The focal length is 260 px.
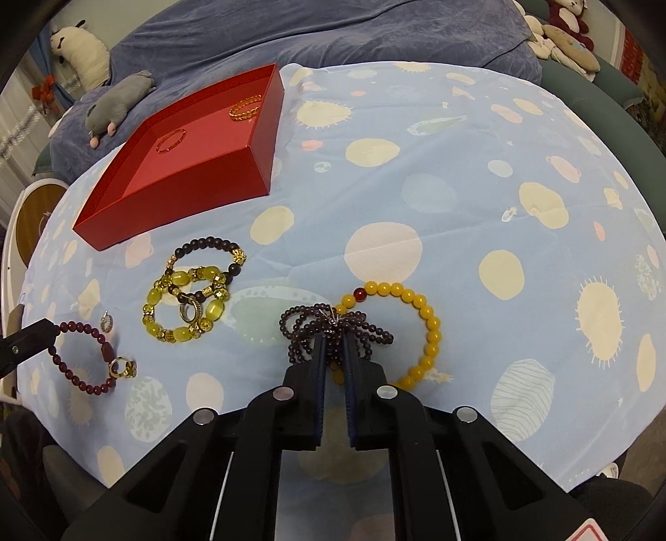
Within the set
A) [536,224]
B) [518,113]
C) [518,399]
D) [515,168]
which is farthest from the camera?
[518,113]

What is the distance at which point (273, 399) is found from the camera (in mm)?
75

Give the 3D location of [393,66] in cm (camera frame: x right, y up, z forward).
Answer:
(9.8, 35.8, 31.4)

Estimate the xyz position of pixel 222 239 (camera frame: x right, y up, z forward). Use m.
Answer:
(-0.085, 0.031, 0.183)

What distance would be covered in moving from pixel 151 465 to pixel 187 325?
128 mm

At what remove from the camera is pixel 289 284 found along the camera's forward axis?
0.157 meters

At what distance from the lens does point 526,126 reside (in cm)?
21.0

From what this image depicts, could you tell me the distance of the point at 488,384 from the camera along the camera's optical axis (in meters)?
0.113

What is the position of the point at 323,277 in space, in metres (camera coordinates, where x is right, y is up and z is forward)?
(-0.007, 0.002, 0.156)

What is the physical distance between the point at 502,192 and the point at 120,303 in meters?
0.340

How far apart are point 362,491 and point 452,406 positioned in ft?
0.211

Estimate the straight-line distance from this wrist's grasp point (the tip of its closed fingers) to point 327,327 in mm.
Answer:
13

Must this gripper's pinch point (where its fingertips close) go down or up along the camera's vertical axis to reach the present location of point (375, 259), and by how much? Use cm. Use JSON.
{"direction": "up", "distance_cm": 4.9}

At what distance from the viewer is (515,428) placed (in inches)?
3.84

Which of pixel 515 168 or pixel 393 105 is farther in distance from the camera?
pixel 393 105

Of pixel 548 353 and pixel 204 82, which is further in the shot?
pixel 204 82

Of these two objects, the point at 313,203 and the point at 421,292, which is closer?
the point at 421,292

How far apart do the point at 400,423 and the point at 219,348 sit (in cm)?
12.0

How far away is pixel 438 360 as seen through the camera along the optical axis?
124 millimetres

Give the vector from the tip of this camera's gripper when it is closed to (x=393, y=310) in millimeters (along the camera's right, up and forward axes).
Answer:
(32, 20, 11)

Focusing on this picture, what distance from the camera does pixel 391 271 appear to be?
151 millimetres

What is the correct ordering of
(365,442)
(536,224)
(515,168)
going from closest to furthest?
(365,442) < (536,224) < (515,168)

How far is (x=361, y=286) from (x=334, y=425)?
0.079 m

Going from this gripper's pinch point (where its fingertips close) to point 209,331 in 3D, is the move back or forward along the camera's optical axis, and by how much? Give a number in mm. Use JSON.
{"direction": "forward", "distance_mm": 21}

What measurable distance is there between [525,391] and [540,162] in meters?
0.221

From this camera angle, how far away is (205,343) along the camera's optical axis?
147 millimetres

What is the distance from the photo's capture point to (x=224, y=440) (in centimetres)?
6.3
